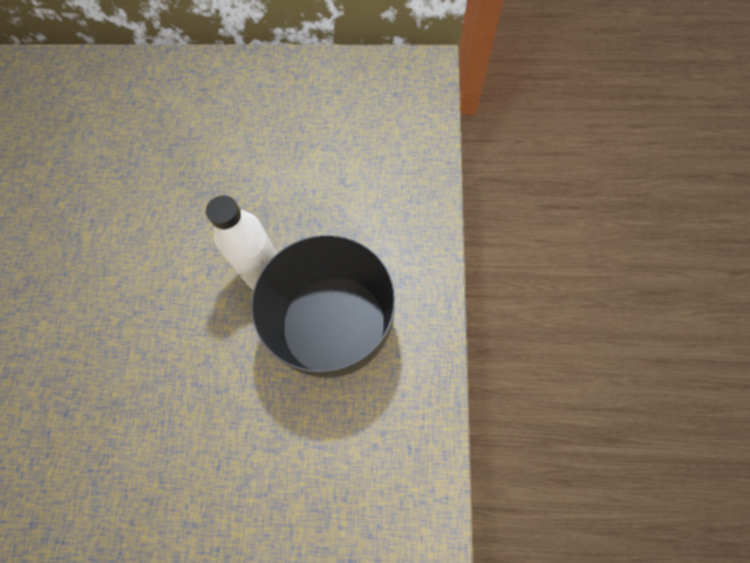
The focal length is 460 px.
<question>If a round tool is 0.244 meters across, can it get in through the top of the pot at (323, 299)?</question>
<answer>Nope.</answer>
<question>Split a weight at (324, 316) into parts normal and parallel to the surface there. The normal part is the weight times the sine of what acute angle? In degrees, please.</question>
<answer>~90 deg.</answer>
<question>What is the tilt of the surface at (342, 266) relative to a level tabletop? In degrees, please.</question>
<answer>~77 deg.</answer>
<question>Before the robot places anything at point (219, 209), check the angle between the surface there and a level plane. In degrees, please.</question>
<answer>~0 deg.</answer>
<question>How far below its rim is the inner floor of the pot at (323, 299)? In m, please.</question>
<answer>~0.089 meters.</answer>
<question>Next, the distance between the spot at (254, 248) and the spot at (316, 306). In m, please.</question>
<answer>~0.118 meters.</answer>
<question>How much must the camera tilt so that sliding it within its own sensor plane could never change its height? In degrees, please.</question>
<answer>~22 deg.</answer>
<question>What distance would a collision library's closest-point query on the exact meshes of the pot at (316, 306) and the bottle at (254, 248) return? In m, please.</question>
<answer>~0.014 meters.</answer>
